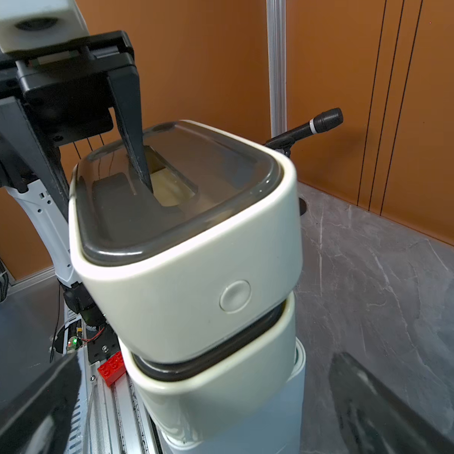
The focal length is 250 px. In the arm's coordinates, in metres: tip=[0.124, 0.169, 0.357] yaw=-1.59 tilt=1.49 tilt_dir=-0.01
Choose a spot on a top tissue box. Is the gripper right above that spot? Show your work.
Top tissue box: pixel (184, 283)
Going straight down, the gripper lands: below the picture
Offset right in the picture ≈ -0.006 m
Offset up in the picture ≈ 0.021 m
Picture right, in the arm's axes = (cos(yaw), sin(yaw)) = (cos(-1.59), sin(-1.59)) = (-0.019, -1.000)
Picture up, in the arm's axes = (-sin(yaw), cos(yaw)) = (1.000, -0.019)
Move = offset right × picture right + offset up × picture up = -0.006 × (-0.019, -1.000) + 0.021 × (1.000, -0.019) = (0.021, 0.006) m
Goal = tip + move = (0.124, 0.169) + (0.021, 0.006) = (0.145, 0.175) m
Distance to move = √(0.021² + 0.006²) = 0.022 m
Lined up (within 0.02 m)? 0.022 ≥ 0.02, so no
